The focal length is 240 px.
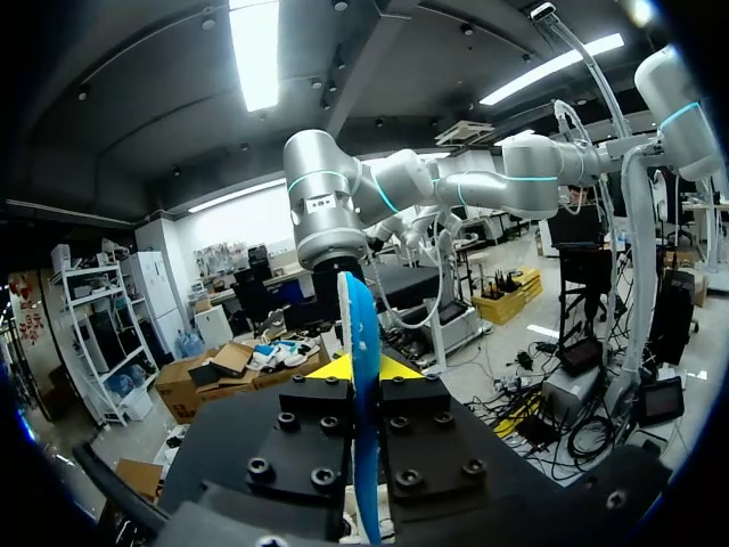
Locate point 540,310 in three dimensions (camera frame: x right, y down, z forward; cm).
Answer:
(172.0, 43.1, 190.9)

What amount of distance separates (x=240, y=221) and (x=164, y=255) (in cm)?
175.4

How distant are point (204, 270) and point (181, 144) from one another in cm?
259.7

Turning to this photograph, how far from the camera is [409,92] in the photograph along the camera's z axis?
132.67 inches

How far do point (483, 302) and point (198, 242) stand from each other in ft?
16.775

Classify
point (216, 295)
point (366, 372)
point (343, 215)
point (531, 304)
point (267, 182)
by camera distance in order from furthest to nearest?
point (267, 182), point (216, 295), point (531, 304), point (343, 215), point (366, 372)

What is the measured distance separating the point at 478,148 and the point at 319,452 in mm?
7194

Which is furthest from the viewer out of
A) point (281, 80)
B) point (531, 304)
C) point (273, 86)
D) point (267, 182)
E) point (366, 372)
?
point (267, 182)

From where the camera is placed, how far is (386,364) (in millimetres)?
110

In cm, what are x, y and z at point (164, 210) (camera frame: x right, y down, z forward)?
(-400.2, -112.5, 341.0)

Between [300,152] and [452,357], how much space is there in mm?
1858

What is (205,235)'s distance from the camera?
13.642ft

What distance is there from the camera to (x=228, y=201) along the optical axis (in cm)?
425.3

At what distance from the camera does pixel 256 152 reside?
387.2 cm

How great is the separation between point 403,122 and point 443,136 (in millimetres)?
936

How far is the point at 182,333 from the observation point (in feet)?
10.188

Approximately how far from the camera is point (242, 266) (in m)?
4.376

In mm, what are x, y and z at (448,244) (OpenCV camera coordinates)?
(639, -178, 1816)

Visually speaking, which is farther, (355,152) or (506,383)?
(355,152)

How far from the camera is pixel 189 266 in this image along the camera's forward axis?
13.320 feet

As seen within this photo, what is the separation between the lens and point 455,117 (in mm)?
4239
